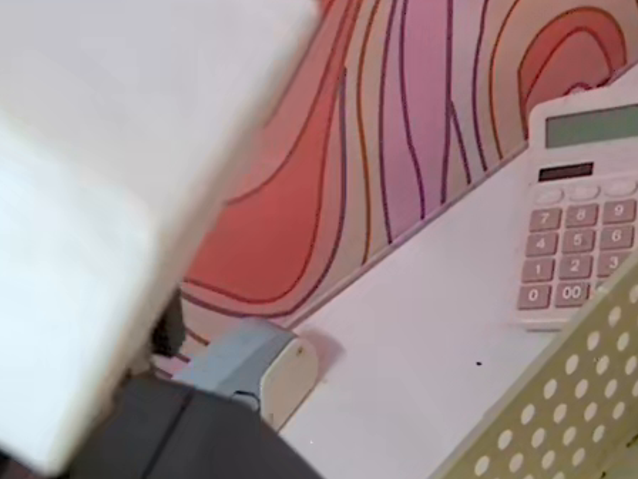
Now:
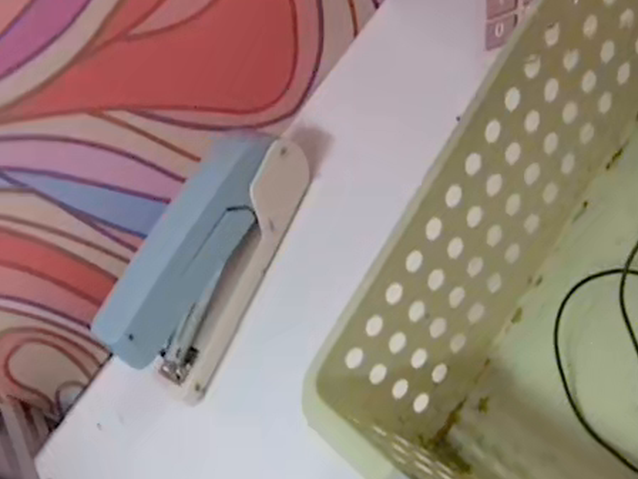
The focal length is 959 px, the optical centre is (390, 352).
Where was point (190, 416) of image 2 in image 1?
out of view
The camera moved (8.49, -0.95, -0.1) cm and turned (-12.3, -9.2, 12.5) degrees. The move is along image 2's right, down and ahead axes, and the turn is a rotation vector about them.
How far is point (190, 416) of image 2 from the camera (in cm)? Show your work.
In image 1: out of view, so can't triangulate
Estimated depth ≈ 55.6 cm
